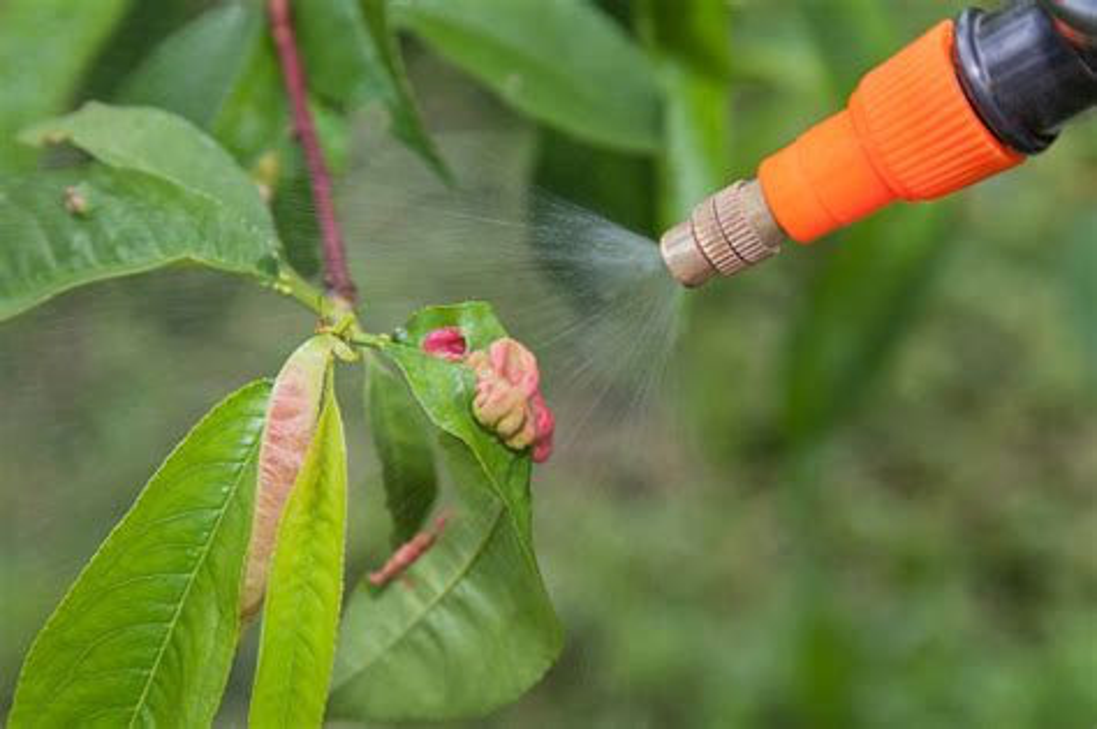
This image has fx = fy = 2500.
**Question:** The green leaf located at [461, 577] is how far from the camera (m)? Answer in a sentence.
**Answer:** In this image, the depth of the green leaf located at [461, 577] is roughly 0.502 m.

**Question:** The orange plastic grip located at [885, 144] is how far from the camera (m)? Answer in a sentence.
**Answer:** In this image, the depth of the orange plastic grip located at [885, 144] is roughly 0.472 m.

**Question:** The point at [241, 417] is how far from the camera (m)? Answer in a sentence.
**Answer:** In this image, the depth of the point at [241, 417] is roughly 0.454 m.

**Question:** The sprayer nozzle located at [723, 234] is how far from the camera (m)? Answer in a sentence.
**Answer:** In this image, the depth of the sprayer nozzle located at [723, 234] is roughly 0.482 m.

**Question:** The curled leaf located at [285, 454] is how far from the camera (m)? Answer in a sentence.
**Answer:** In this image, the depth of the curled leaf located at [285, 454] is roughly 0.452 m.

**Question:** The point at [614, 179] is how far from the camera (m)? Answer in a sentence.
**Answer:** In this image, the depth of the point at [614, 179] is roughly 0.674 m.

